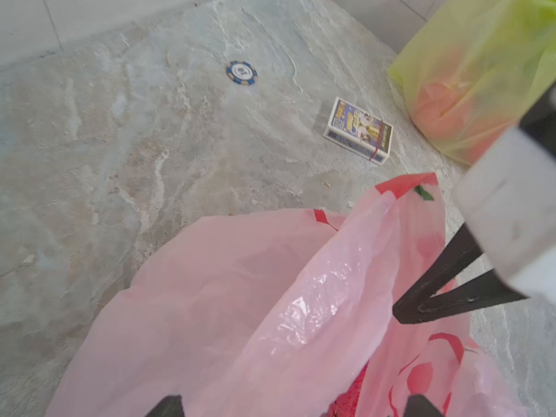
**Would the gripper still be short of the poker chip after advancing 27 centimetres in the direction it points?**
Yep.

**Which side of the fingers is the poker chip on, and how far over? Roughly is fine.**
Left: 7 centimetres.

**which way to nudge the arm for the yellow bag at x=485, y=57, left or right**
Right.

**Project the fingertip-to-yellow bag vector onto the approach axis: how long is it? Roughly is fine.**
36 centimetres.

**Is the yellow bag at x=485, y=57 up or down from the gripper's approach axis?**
Up.

